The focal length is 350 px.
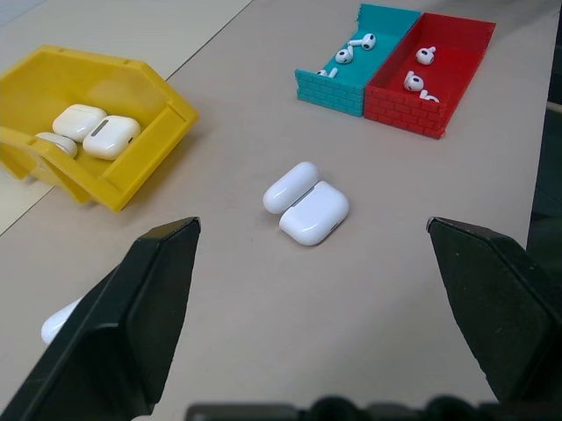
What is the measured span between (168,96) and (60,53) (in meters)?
0.120

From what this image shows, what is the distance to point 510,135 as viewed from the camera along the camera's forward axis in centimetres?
28.4

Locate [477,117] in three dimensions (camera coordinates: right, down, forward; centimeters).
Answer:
(17.3, -8.4, 30.1)

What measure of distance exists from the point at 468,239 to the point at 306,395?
150mm

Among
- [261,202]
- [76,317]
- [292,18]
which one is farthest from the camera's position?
[292,18]

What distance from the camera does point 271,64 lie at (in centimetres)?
39.1

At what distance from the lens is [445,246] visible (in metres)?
0.091

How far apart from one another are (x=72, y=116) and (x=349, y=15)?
13.55 inches

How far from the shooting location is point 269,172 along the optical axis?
0.295 metres

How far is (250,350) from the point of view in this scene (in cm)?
21.1

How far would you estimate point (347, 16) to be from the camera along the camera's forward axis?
432mm

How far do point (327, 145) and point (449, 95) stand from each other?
0.419ft

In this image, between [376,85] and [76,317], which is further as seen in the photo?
[376,85]

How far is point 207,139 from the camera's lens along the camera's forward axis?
0.329 m

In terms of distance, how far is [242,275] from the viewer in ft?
0.792

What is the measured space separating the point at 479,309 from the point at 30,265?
0.311 metres

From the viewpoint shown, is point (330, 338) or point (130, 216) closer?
point (330, 338)

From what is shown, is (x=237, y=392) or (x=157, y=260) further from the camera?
(x=237, y=392)

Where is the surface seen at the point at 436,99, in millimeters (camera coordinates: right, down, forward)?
(138, -100, 302)

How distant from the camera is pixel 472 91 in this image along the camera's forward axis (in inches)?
12.66

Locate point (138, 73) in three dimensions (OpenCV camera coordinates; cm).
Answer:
(-11.9, -11.7, 28.6)

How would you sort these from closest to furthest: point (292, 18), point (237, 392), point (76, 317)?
point (76, 317) → point (237, 392) → point (292, 18)

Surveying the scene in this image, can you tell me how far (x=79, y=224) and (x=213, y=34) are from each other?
305 mm
